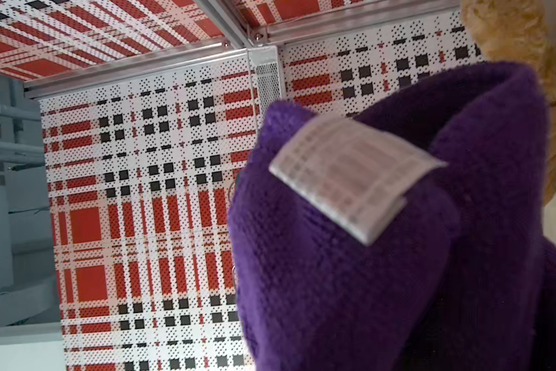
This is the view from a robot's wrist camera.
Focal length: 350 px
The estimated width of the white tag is 2.7 cm.
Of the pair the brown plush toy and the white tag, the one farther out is the brown plush toy.
